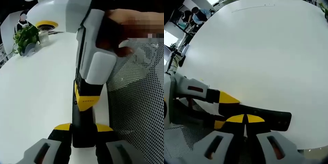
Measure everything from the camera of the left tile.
**Estimate depth: the white worktop at pixel [32, 102].**
15.3 centimetres.

**What's the z-distance of the surface at [67, 91] from the camera?**
17.7 centimetres.

**How far are the surface at [76, 125] and the white worktop at pixel [32, 102] from each other?**
13.6 centimetres.

